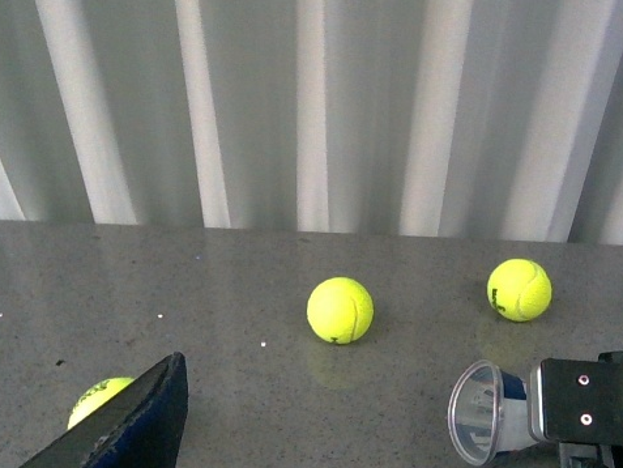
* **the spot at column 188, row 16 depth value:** 61.4 cm
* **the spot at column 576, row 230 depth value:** 75.1 cm
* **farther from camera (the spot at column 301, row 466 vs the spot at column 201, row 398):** the spot at column 201, row 398
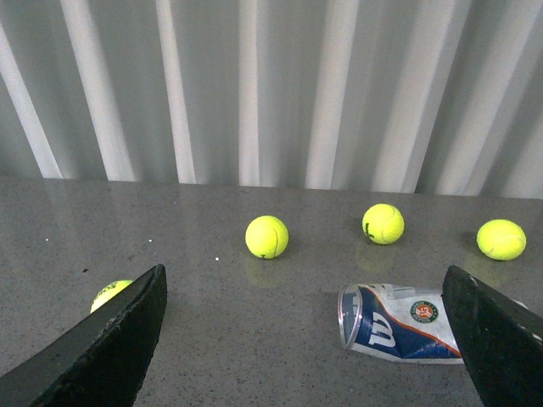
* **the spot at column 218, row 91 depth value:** 66.0 cm
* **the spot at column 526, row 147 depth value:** 70.5 cm
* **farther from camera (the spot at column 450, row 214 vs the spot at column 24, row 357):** the spot at column 450, row 214
